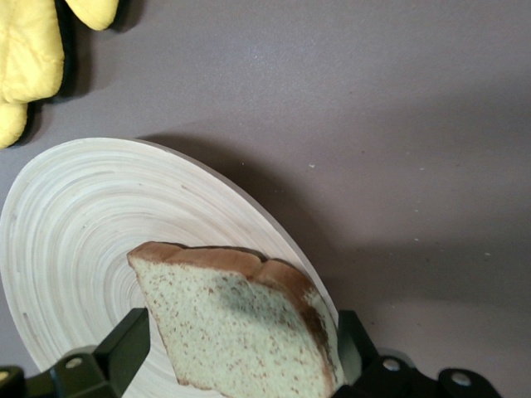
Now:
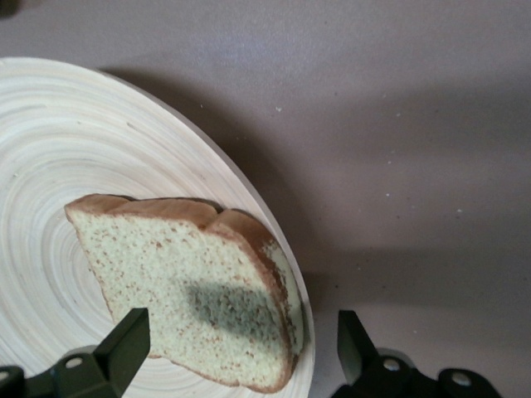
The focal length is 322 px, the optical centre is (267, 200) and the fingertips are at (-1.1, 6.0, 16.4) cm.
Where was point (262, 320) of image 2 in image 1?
[305, 359]
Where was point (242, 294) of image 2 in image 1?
[286, 336]
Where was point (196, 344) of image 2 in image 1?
[244, 379]
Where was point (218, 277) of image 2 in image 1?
[265, 321]
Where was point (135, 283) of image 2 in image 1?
[189, 322]
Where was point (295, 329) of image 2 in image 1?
[336, 369]
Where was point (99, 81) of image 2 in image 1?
[160, 154]
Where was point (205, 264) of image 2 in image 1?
[253, 309]
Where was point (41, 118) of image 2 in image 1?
[109, 181]
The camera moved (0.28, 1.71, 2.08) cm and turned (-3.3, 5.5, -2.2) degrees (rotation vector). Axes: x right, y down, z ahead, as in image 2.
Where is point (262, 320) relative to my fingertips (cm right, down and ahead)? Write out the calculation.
In image 1: (305, 359)
Lens distortion: small, but there's too little parallax to triangulate reliably
Depth ≈ 14.5 cm
Right of the camera = (x − centre x) × depth / focal length = (262 − 267) × 14.5 / 322 = -0.2 cm
Down from the camera = (y − centre y) × depth / focal length = (320 − 200) × 14.5 / 322 = 5.4 cm
From the fingertips = (right, down, depth) − fingertips = (-0.2, 5.4, 14.5) − (-1.1, 6.0, 16.4) = (0.9, -0.6, -1.9) cm
Is that point where the fingertips would close? yes
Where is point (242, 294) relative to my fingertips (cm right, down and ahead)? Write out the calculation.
In image 1: (286, 336)
Lens distortion: small
Without the rotation = (286, 336) rotated by (3.3, -5.5, 2.2) degrees = (250, 315)
Parallax in y = 315 − 294 = 21 px
Pixels from centre = 315 − 200 = 115 px
Depth = (focal length × move down − pixels from centre × move ahead) / parallax = (322 × 1.71 − 115 × 2.08) / 21 = (550.62 − 239.2) / 21 = 311.42 / 21 = 14.8 cm
Right of the camera = (x − centre x) × depth / focal length = (242 − 267) × 14.8 / 322 = -1.1 cm
Down from the camera = (y − centre y) × depth / focal length = (294 − 200) × 14.8 / 322 = 4.3 cm
From the fingertips = (right, down, depth) − fingertips = (-1.1, 4.3, 14.8) − (-1.1, 6.0, 16.4) = (0.0, -1.7, -1.6) cm
Is that point where the fingertips would close? maybe
